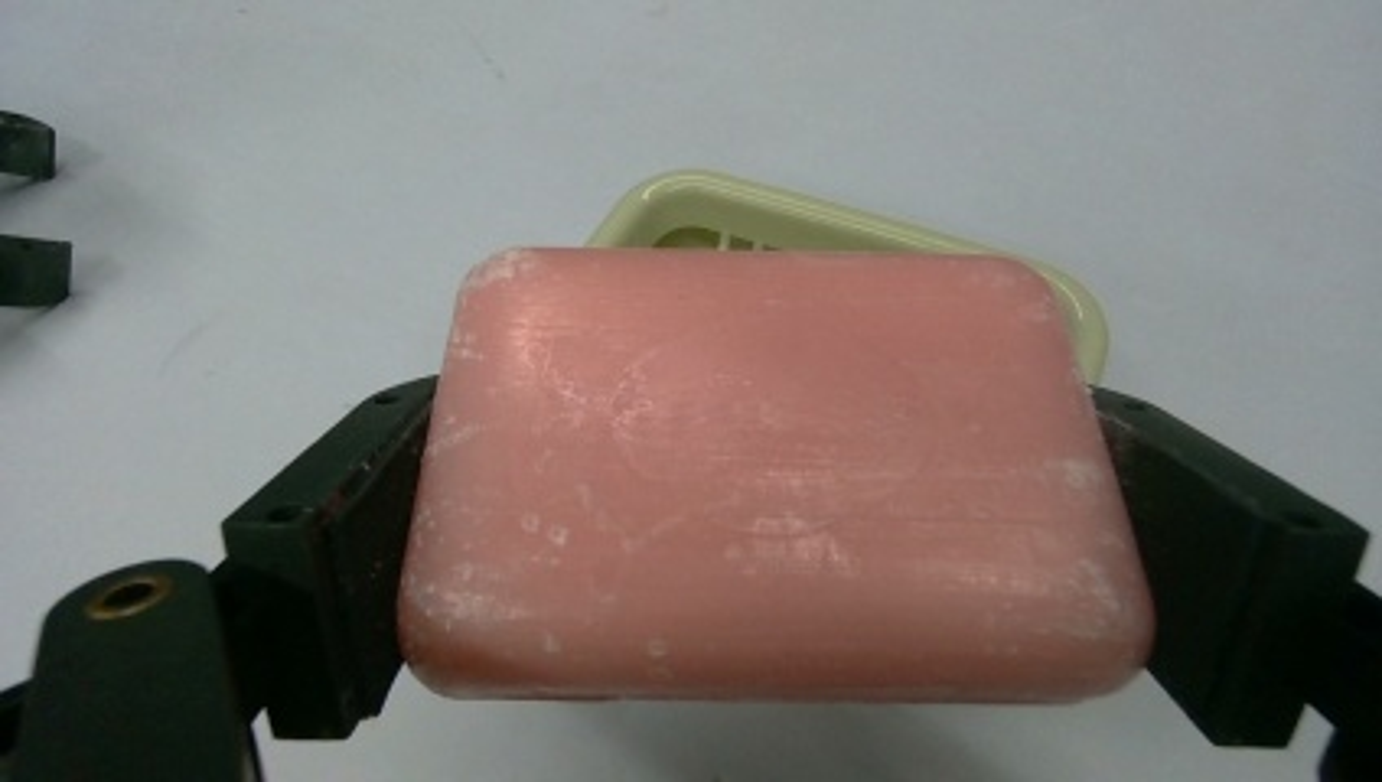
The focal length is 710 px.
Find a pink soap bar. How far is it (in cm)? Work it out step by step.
Position in the image: (770, 496)
Edges: (422, 475), (1113, 475)
Apparent span = 1113 − 422 = 691 px
Physical span ≈ 7.1 cm
Depth = focal length × physical span / apparent span = 710 × 7.1 / 691 = 7.3 cm
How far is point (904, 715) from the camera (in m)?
0.144
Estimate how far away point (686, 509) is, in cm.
6.8
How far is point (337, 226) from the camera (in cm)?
24.6
